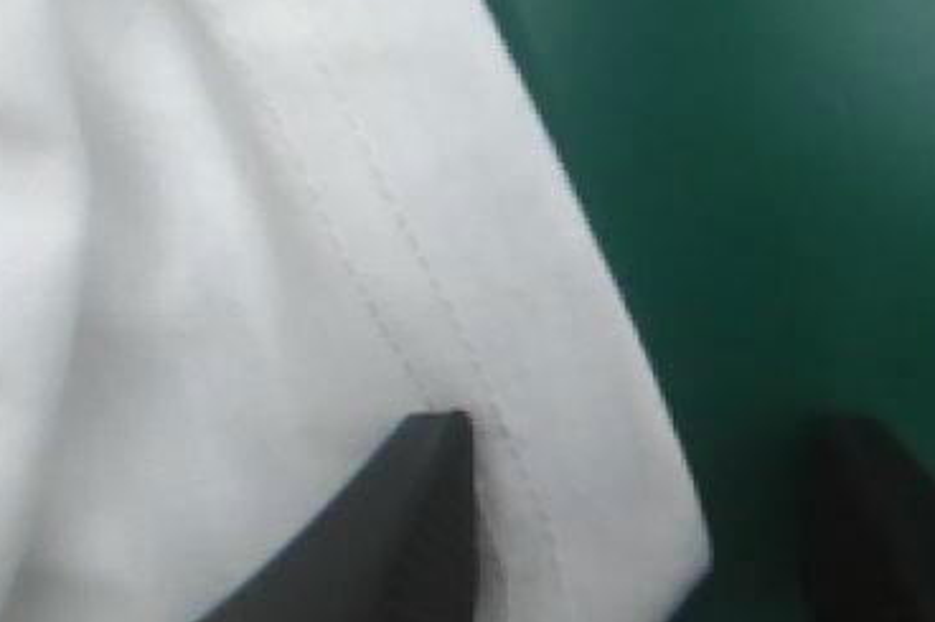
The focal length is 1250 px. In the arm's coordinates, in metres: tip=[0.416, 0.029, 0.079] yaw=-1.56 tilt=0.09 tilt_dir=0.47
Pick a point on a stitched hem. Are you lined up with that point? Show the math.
Stitched hem: at (557, 463)
Where the gripper would land: (644, 507)
Offset right in the image ≈ -0.008 m
Offset up in the image ≈ 0.006 m
Image right, in the arm's axes = (cos(yaw), sin(yaw)) = (cos(-1.56), sin(-1.56)) = (0.011, -1.000)
Image up, in the arm's axes = (-sin(yaw), cos(yaw)) = (1.000, 0.011)
Move = offset right * image right + offset up * image up = -0.008 * (0.011, -1.000) + 0.006 * (1.000, 0.011) = (0.006, 0.008) m
Goal = tip + move = (0.416, 0.029) + (0.006, 0.008) = (0.422, 0.037) m
Distance to move = sqrt(0.006^2 + 0.008^2) = 0.010 m
Lined up (within 0.02 m)? 0.010 < 0.02, so yes
